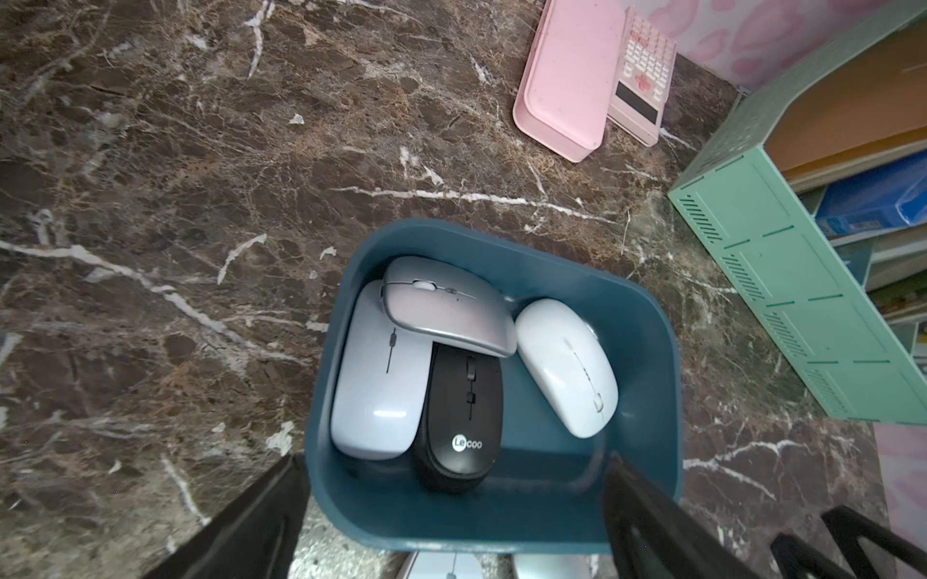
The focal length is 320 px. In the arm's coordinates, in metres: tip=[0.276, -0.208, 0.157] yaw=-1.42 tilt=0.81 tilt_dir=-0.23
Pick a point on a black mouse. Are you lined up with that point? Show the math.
Black mouse: at (460, 416)
Where the gripper would land, going straight down: (385, 426)
Gap right in the image: about 0.048 m
Gap up in the image: about 0.004 m
Image right, in the arm's axes = (cos(yaw), sin(yaw)) = (cos(-1.42), sin(-1.42)) = (0.150, -0.989)
Image up, in the arm's axes = (-sin(yaw), cos(yaw)) = (0.989, 0.150)
Move = gap right * image right + gap up * image up = 0.048 * (0.150, -0.989) + 0.004 * (0.989, 0.150) = (0.011, -0.047) m
New position = tip + move = (0.276, -0.208) + (0.011, -0.047) = (0.287, -0.255) m
Distance to move = sqrt(0.011^2 + (-0.047)^2) = 0.048 m
Lined up (within 0.02 m)? 0.048 >= 0.02, so no
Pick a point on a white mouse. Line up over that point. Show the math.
White mouse: at (567, 365)
Where the gripper would land, going straight down: (385, 426)
Gap right in the image: about 0.134 m
Gap up in the image: about 0.034 m
Image right, in the arm's axes = (cos(yaw), sin(yaw)) = (cos(-1.42), sin(-1.42)) = (0.150, -0.989)
Image up, in the arm's axes = (-sin(yaw), cos(yaw)) = (0.989, 0.150)
Move = gap right * image right + gap up * image up = 0.134 * (0.150, -0.989) + 0.034 * (0.989, 0.150) = (0.054, -0.127) m
New position = tip + move = (0.276, -0.208) + (0.054, -0.127) = (0.330, -0.335) m
Distance to move = sqrt(0.054^2 + (-0.127)^2) = 0.138 m
Lined up before the move (within 0.02 m)? 0.138 >= 0.02, so no
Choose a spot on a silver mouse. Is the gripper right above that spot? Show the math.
Silver mouse: at (446, 310)
Where the gripper would land, going straight down: (385, 426)
Gap right in the image: about 0.033 m
Gap up in the image: about 0.066 m
Image right, in the arm's axes = (cos(yaw), sin(yaw)) = (cos(-1.42), sin(-1.42)) = (0.150, -0.989)
Image up, in the arm's axes = (-sin(yaw), cos(yaw)) = (0.989, 0.150)
Move = gap right * image right + gap up * image up = 0.033 * (0.150, -0.989) + 0.066 * (0.989, 0.150) = (0.070, -0.023) m
New position = tip + move = (0.276, -0.208) + (0.070, -0.023) = (0.346, -0.231) m
Distance to move = sqrt(0.070^2 + (-0.023)^2) = 0.074 m
Lined up (within 0.02 m)? 0.074 >= 0.02, so no
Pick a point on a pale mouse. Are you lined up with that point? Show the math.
Pale mouse: at (376, 380)
Where the gripper would land, going straight down: (385, 426)
Gap right in the image: about -0.007 m
Gap up in the image: about 0.025 m
Image right, in the arm's axes = (cos(yaw), sin(yaw)) = (cos(-1.42), sin(-1.42)) = (0.150, -0.989)
Image up, in the arm's axes = (-sin(yaw), cos(yaw)) = (0.989, 0.150)
Move = gap right * image right + gap up * image up = -0.007 * (0.150, -0.989) + 0.025 * (0.989, 0.150) = (0.024, 0.011) m
New position = tip + move = (0.276, -0.208) + (0.024, 0.011) = (0.300, -0.197) m
Distance to move = sqrt(0.024^2 + 0.011^2) = 0.026 m
Lined up (within 0.02 m)? 0.026 >= 0.02, so no
